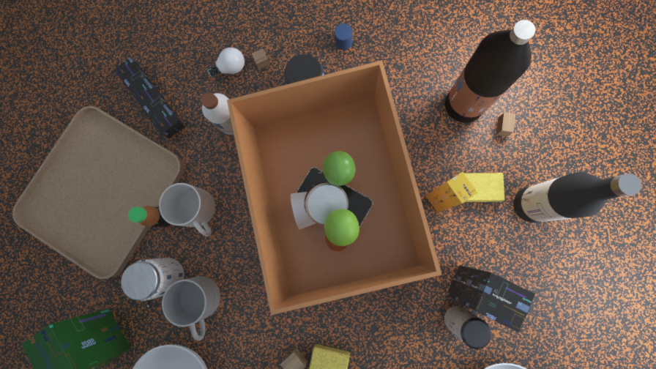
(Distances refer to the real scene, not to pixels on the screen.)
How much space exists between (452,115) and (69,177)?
890mm

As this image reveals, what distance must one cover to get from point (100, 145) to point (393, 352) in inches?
31.86

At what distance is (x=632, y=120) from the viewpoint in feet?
2.772

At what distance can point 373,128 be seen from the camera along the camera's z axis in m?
0.878

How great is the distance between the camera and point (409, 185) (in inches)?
28.27

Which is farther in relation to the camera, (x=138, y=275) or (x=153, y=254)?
(x=153, y=254)

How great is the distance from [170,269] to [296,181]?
0.320m

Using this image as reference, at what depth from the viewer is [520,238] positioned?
2.706 feet

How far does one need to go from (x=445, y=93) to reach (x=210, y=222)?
60.4 centimetres

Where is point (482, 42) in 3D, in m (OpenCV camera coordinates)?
(0.256, -0.237, 0.647)

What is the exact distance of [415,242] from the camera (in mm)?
815

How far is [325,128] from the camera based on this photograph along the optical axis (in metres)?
0.885

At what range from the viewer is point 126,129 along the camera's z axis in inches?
36.11

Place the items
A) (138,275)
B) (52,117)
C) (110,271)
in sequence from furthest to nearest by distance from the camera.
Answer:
1. (52,117)
2. (110,271)
3. (138,275)

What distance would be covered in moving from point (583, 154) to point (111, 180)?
3.460 ft

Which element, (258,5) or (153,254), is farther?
(258,5)

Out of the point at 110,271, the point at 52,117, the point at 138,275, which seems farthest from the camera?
the point at 52,117

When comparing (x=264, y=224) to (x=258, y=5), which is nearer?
(x=264, y=224)

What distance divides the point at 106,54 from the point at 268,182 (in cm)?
52.0

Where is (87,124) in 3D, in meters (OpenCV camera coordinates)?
(-0.571, -0.144, 0.926)

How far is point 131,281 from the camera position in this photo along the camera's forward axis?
0.746 m

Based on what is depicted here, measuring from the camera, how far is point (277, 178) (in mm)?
876

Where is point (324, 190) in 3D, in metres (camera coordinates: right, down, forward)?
(-0.006, 0.012, 0.751)
